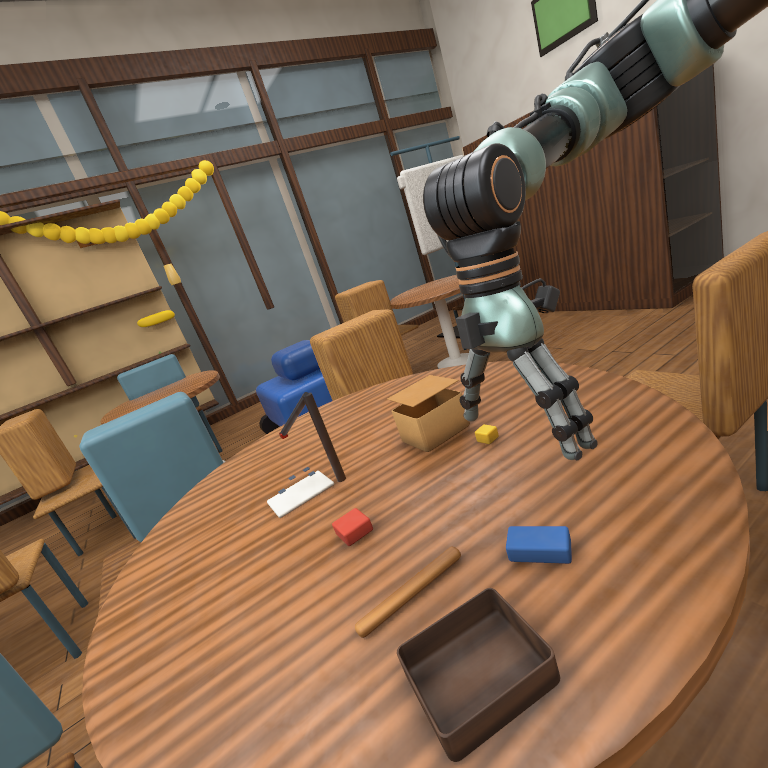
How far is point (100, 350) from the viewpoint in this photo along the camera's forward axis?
367.9 cm

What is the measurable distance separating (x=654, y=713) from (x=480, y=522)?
0.349m

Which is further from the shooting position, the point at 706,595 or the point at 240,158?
the point at 240,158

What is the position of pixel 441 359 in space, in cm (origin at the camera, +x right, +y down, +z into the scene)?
(56.6, -24.1, 415.6)

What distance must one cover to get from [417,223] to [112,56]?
3.084m

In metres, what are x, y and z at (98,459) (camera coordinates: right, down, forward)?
(-1.055, 0.279, 1.561)

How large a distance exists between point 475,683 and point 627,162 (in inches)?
153.71

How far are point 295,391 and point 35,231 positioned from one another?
237.0cm

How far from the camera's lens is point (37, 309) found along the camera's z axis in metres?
3.425

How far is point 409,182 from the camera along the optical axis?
13.612ft

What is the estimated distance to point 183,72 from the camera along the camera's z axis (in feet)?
13.295

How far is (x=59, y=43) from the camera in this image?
3746 mm

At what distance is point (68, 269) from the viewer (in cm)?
349.7

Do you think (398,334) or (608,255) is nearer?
(398,334)

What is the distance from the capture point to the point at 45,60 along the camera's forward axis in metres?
3.712

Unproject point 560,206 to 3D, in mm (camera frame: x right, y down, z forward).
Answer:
(1620, -1629, 3879)

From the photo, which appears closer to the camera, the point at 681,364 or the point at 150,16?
the point at 681,364

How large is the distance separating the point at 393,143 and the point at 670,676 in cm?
587.7

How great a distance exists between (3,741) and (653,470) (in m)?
1.430

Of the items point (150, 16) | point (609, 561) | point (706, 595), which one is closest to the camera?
point (706, 595)

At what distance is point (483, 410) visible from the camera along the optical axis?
1.143 meters

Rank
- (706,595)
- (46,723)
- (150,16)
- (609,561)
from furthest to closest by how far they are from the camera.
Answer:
(150,16) > (46,723) > (609,561) > (706,595)

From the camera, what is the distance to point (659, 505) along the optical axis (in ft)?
2.156
